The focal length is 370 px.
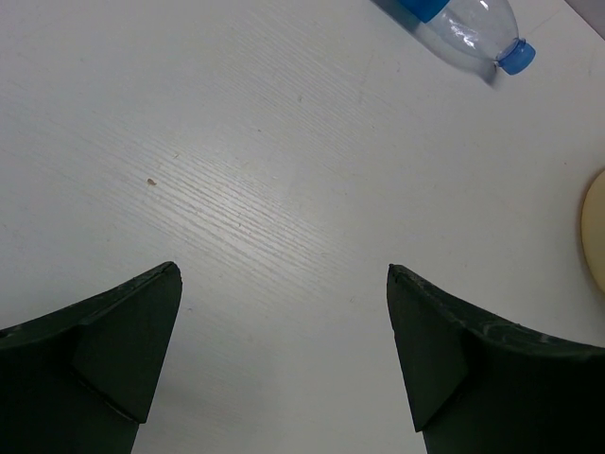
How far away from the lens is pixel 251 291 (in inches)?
12.12

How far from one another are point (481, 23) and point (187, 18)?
29.4 cm

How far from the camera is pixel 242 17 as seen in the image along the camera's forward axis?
0.331 meters

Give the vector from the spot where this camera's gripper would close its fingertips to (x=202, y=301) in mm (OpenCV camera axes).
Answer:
(-68, 39, 144)

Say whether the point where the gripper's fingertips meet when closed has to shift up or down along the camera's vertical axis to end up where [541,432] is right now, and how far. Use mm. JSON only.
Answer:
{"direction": "down", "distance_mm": 16}

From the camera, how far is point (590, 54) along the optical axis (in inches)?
19.69

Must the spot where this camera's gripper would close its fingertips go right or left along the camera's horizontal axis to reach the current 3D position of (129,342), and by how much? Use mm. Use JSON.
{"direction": "left", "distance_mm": 41}

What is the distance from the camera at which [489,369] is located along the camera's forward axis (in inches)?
2.77

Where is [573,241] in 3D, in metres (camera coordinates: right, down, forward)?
(0.340, 0.014, 0.449)

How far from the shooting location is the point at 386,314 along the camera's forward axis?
34.9cm

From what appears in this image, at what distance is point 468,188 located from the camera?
40.0 cm

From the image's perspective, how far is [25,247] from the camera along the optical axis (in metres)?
0.257

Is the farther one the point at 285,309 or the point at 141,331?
the point at 285,309

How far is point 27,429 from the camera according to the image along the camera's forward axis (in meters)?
0.069

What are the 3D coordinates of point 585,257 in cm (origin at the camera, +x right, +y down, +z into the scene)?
(35.9, 3.4, 45.3)

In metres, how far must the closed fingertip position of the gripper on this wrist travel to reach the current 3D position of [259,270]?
0.165

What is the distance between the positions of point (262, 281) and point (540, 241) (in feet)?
1.105

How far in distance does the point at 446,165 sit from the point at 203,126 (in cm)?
25.3

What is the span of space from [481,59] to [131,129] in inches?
14.85

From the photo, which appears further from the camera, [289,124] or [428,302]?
[289,124]

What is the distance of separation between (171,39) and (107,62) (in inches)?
2.20

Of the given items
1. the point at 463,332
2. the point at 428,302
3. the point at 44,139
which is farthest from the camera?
the point at 44,139

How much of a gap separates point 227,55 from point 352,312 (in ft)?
0.832

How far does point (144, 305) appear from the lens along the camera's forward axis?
11.4cm

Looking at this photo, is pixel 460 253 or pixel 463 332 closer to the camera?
pixel 463 332

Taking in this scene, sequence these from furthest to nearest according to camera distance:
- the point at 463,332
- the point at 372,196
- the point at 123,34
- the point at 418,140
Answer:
the point at 418,140
the point at 372,196
the point at 123,34
the point at 463,332

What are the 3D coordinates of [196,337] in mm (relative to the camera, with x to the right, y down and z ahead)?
(-77, 83, 289)
